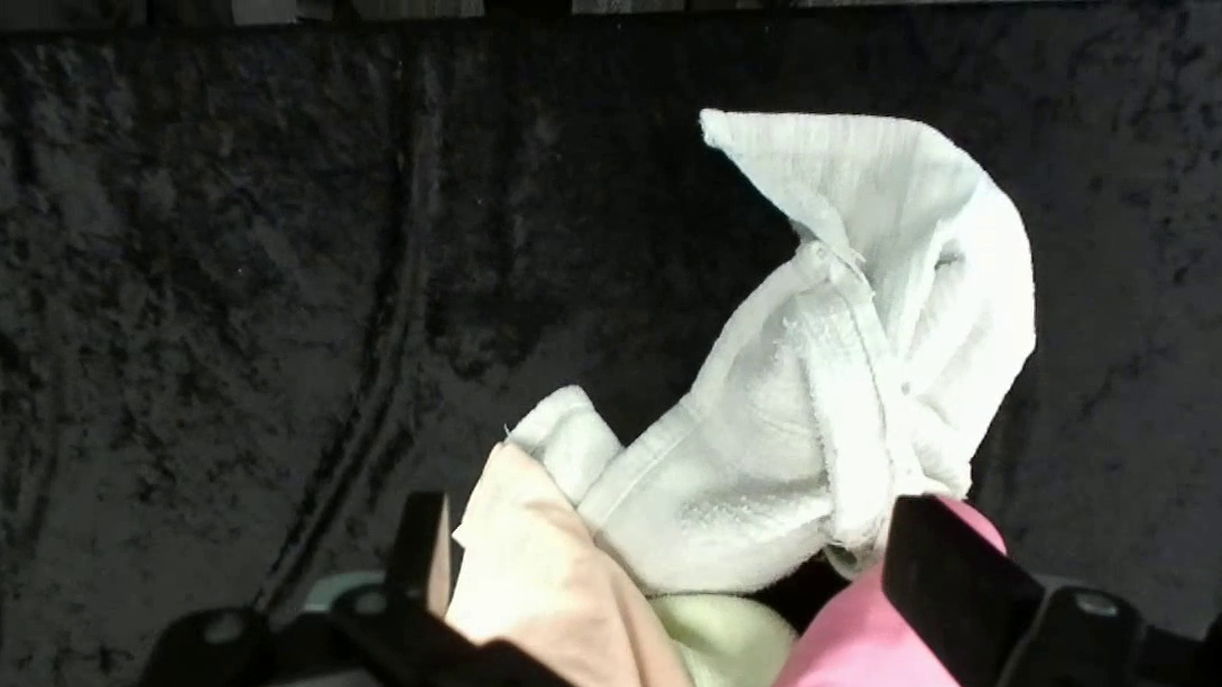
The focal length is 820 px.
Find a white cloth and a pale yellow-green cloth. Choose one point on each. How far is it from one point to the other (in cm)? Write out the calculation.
White cloth: pixel (858, 314), depth ~ 32.3 cm
Pale yellow-green cloth: pixel (724, 639), depth ~ 37.0 cm
Difference in the image plane ~ 14.7 cm
Depth difference = 37.0 - 32.3 = 4.7 cm
Total distance = sqrt(difference in the image plane**2 + depth difference**2) = sqrt(14.7**2 + 4.7**2) = 15.4 cm
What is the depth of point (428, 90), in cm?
38.5
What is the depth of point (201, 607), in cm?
41.9
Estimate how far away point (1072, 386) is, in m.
0.38
